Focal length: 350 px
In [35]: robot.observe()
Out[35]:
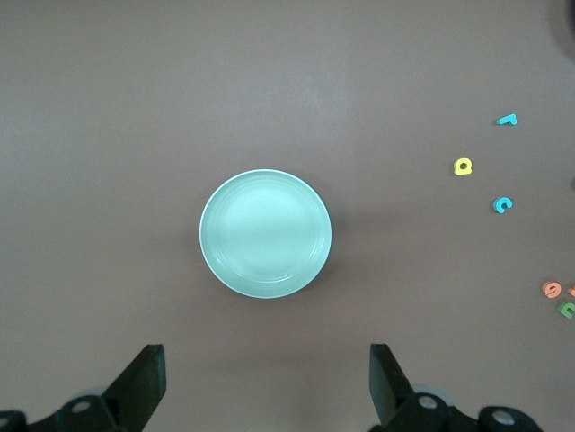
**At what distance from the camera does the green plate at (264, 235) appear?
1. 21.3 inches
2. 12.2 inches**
1

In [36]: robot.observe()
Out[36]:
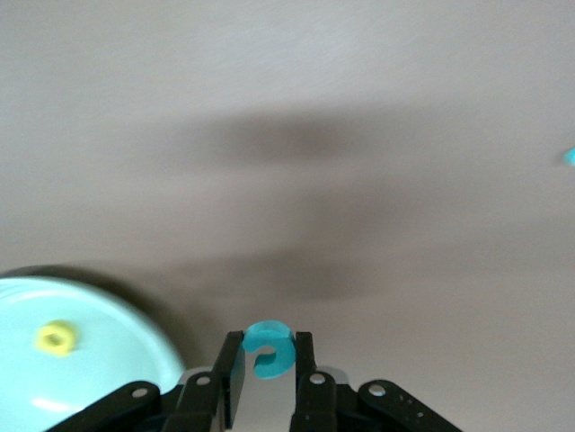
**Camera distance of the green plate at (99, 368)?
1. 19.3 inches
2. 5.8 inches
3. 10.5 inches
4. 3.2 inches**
3

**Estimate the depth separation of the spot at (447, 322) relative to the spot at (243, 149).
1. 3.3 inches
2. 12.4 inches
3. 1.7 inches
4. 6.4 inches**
3

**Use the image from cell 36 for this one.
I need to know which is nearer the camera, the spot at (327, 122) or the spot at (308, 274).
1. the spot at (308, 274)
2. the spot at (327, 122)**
2

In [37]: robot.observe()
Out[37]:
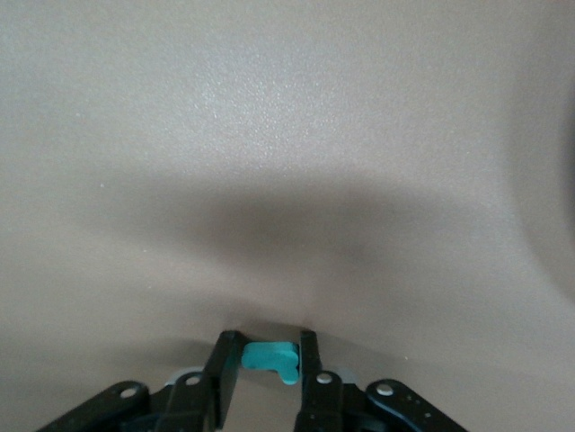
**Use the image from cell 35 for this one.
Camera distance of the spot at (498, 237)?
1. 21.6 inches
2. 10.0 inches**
1

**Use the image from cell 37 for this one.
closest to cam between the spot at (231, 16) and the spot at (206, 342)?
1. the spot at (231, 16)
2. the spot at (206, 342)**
1

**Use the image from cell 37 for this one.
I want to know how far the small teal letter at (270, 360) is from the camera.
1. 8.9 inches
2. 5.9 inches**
2

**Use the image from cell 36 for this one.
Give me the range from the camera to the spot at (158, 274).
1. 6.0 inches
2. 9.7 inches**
2

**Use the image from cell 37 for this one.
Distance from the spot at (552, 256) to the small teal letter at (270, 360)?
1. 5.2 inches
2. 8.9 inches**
1

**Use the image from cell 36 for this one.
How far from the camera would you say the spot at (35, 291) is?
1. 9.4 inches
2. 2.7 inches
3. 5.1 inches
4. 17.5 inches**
1

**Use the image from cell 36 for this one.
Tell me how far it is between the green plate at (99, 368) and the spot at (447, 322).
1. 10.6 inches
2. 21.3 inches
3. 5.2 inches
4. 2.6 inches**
1

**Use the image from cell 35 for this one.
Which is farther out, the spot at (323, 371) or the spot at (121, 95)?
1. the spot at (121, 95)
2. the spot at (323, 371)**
2

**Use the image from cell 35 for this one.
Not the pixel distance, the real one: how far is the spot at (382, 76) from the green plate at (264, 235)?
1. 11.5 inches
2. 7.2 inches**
1

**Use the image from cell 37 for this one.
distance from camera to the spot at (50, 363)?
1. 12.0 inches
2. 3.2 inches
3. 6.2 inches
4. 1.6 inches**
3

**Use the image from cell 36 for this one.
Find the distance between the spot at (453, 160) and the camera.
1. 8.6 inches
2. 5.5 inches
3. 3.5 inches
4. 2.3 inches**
1

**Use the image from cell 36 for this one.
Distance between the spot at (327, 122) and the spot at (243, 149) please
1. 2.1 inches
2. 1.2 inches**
1

